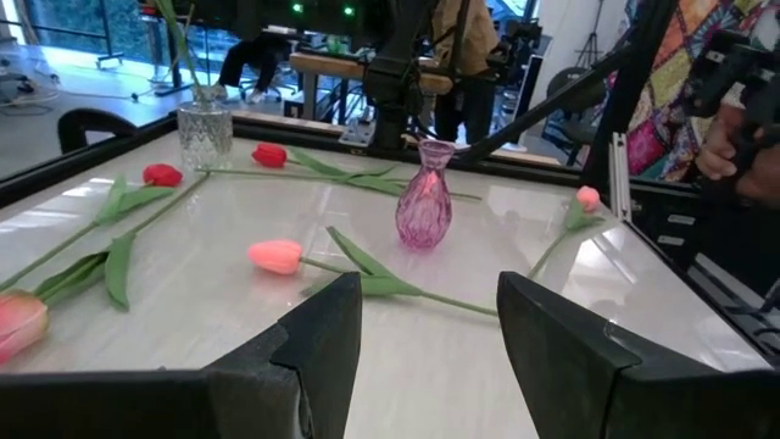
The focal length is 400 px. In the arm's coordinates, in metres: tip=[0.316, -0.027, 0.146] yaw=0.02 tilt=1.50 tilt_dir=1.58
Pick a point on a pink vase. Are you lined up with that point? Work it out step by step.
Pink vase: at (423, 212)
Going straight down, the gripper lands: below the picture
Gap right in the picture: about 0.035 m
Gap up in the picture: about 0.281 m
Picture right, in the arm's axes = (cos(yaw), sin(yaw)) = (cos(0.02), sin(0.02)) = (1.000, 0.020)
Picture up, in the arm's axes = (-sin(yaw), cos(yaw)) = (-0.020, 1.000)
Move = gap right * picture right + gap up * picture up = 0.035 * (1.000, 0.020) + 0.281 * (-0.020, 1.000) = (0.029, 0.282) m
Target = tip + move = (0.316, -0.027) + (0.029, 0.282) = (0.345, 0.255) m
Length of the move = sqrt(0.029^2 + 0.282^2) = 0.283 m
Lined up (within 0.02 m)? 0.283 >= 0.02, so no
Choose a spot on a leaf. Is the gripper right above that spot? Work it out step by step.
Leaf: at (117, 262)
Going straight down, the gripper lands: below the picture
Gap right in the picture: about -0.216 m
Gap up in the picture: about 0.185 m
Picture right, in the arm's axes = (cos(yaw), sin(yaw)) = (cos(0.02), sin(0.02)) = (1.000, 0.020)
Picture up, in the arm's axes = (-sin(yaw), cos(yaw)) = (-0.020, 1.000)
Move = gap right * picture right + gap up * picture up = -0.216 * (1.000, 0.020) + 0.185 * (-0.020, 1.000) = (-0.220, 0.181) m
Target = tip + move = (0.316, -0.027) + (-0.220, 0.181) = (0.096, 0.154) m
Length of the move = sqrt((-0.220)^2 + 0.181^2) = 0.285 m
Lined up (within 0.02 m)? 0.285 >= 0.02, so no
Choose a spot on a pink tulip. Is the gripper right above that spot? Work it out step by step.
Pink tulip: at (274, 255)
Going straight down, the gripper lands: below the picture
Gap right in the picture: about -0.095 m
Gap up in the picture: about 0.206 m
Picture right, in the arm's axes = (cos(yaw), sin(yaw)) = (cos(0.02), sin(0.02)) = (1.000, 0.020)
Picture up, in the arm's axes = (-sin(yaw), cos(yaw)) = (-0.020, 1.000)
Move = gap right * picture right + gap up * picture up = -0.095 * (1.000, 0.020) + 0.206 * (-0.020, 1.000) = (-0.099, 0.204) m
Target = tip + move = (0.316, -0.027) + (-0.099, 0.204) = (0.217, 0.177) m
Length of the move = sqrt((-0.099)^2 + 0.204^2) = 0.227 m
Lined up (within 0.02 m)? 0.227 >= 0.02, so no
